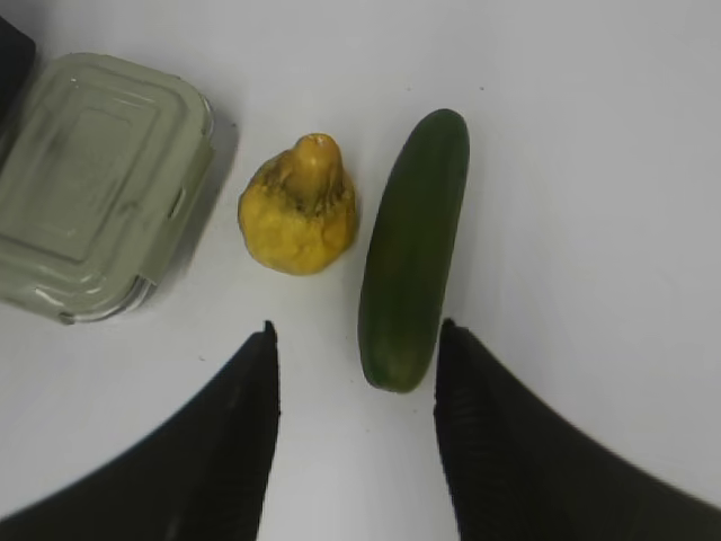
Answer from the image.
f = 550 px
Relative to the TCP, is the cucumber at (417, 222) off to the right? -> Yep.
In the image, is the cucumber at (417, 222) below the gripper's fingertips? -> Nope.
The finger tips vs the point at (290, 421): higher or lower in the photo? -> Higher.
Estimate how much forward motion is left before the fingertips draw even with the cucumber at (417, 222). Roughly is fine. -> 8 inches.
